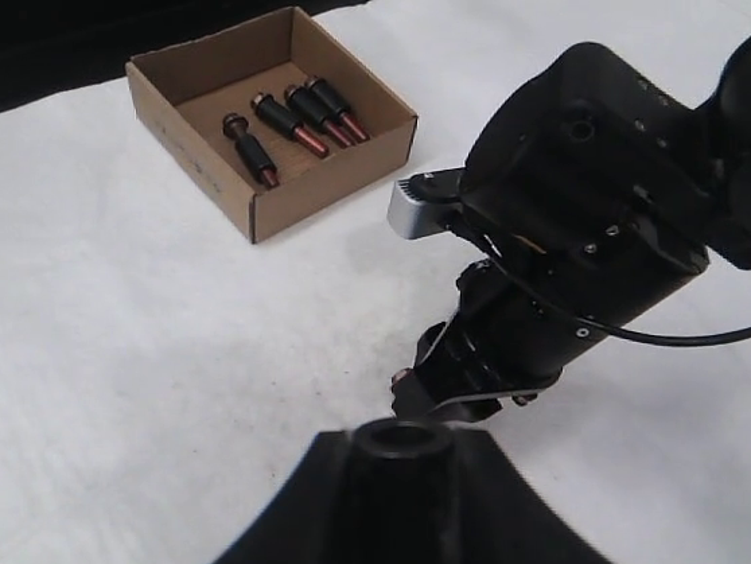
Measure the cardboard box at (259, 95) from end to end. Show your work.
Actual span ≈ 16.4 cm
Opposite edges: (208, 36), (346, 194)
Span in the image = √((346 − 208)² + (194 − 36)²) = 210 px
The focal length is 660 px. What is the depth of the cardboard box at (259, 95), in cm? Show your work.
Depth = focal length × actual span ÷ span in the image = 660 × 16.4 ÷ 210 = 51.5 cm
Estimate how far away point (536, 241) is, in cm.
26.6
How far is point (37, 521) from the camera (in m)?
0.341
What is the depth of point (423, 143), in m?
0.536
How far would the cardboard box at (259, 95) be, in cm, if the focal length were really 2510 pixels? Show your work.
Depth = focal length × actual span ÷ span in the image = 2510 × 16.4 ÷ 210 = 196.0 cm
